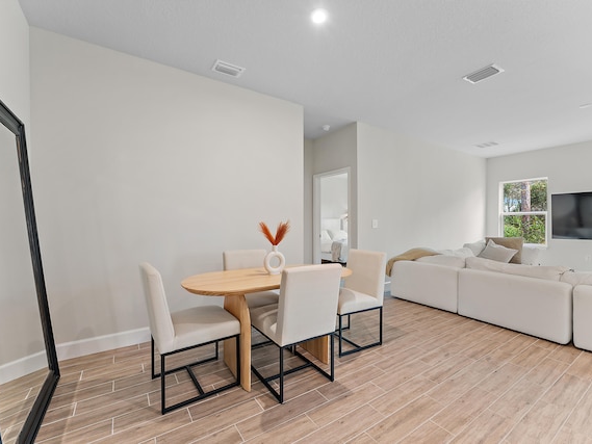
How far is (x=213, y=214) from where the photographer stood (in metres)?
3.09

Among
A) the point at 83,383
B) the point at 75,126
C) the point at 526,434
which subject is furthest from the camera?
the point at 75,126

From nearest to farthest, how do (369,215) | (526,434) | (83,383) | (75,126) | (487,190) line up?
(526,434)
(83,383)
(75,126)
(369,215)
(487,190)

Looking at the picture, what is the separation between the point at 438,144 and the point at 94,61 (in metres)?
5.61

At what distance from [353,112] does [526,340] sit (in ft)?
10.9

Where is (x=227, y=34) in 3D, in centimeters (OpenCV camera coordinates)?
(-57, -155, 234)

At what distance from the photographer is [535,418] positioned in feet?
5.73

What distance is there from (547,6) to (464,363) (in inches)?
107

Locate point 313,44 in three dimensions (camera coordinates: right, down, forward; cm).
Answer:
(15, -155, 247)

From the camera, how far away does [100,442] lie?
4.91 feet

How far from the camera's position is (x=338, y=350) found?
8.34 ft

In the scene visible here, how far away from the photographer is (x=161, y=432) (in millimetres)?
1578

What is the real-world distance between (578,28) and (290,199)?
293cm

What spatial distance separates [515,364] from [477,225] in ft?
16.7

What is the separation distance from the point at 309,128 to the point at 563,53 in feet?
10.1

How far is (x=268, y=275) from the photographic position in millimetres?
2321

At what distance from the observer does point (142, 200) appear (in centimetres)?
268

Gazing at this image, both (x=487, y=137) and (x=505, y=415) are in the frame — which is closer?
(x=505, y=415)

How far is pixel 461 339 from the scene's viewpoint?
286cm

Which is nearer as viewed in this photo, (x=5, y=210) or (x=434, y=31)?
(x=5, y=210)

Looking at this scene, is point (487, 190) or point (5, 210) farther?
point (487, 190)

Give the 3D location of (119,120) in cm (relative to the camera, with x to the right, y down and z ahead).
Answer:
(-164, -94, 258)

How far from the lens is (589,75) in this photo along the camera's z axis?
300 cm
